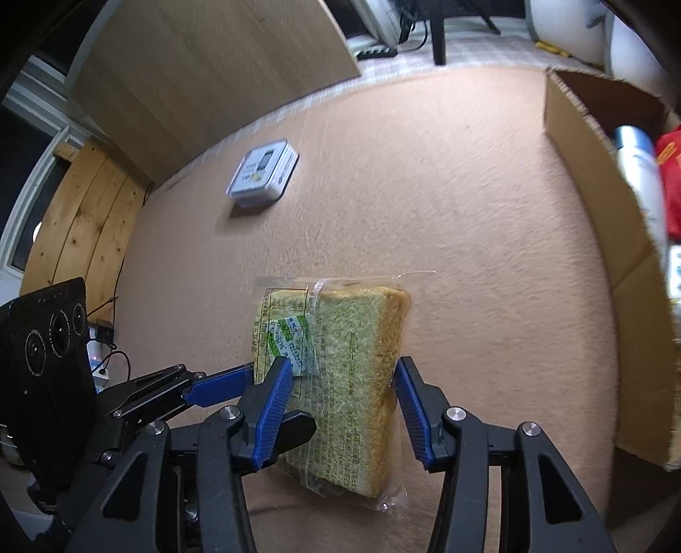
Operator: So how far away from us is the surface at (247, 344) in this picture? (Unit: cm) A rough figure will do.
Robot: 21 centimeters
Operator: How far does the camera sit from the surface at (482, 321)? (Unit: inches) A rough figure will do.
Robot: 6 inches
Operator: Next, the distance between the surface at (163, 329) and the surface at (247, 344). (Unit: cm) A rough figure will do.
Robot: 18 centimeters
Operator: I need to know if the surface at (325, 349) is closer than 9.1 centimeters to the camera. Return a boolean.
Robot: false
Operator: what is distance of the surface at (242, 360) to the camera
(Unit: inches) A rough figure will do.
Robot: 8 inches
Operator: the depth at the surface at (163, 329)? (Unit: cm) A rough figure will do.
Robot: 29 centimeters
